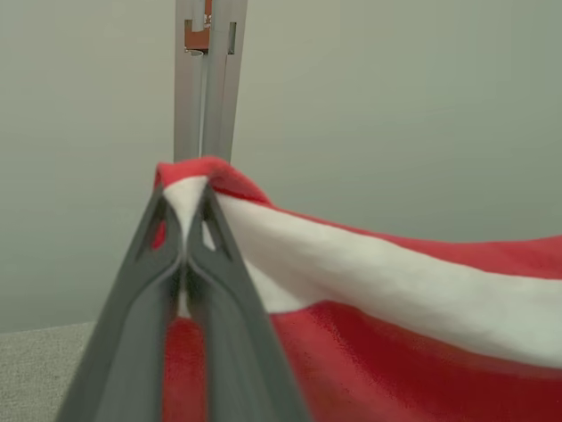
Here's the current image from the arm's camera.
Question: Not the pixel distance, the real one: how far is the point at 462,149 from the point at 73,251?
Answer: About 21.4in

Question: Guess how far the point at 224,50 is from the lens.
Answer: About 18.4in

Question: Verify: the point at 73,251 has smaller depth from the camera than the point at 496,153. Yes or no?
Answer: Yes

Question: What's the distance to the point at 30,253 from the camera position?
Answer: About 19.5in

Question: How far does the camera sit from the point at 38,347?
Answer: About 9.5in

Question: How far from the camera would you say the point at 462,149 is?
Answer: About 26.3in

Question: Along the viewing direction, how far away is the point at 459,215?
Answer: About 28.9in

